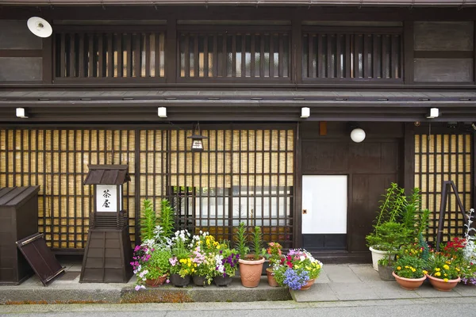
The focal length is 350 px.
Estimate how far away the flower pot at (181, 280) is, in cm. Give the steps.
Edges: (170, 279), (190, 281)
Actual size ≈ 39.1 cm
Size in pixels = √((190 - 170)² + (281 - 279)²) = 20 px
Depth = focal length × actual size / size in pixels = 350 × 39.1 / 20 = 684.2 cm
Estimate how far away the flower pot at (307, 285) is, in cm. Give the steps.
Edges: (314, 279), (302, 290)
Actual size ≈ 31.1 cm
Size in pixels = √((314 - 302)² + (290 - 279)²) = 16 px
Depth = focal length × actual size / size in pixels = 350 × 31.1 / 16 = 680.3 cm
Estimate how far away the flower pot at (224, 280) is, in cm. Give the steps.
Edges: (214, 281), (232, 278)
Actual size ≈ 36.5 cm
Size in pixels = √((232 - 214)² + (281 - 278)²) = 18 px
Depth = focal length × actual size / size in pixels = 350 × 36.5 / 18 = 709.7 cm
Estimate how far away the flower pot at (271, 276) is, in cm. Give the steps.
Edges: (267, 268), (274, 287)
Actual size ≈ 40.7 cm
Size in pixels = √((274 - 267)² + (287 - 268)²) = 20 px
Depth = focal length × actual size / size in pixels = 350 × 40.7 / 20 = 712.3 cm
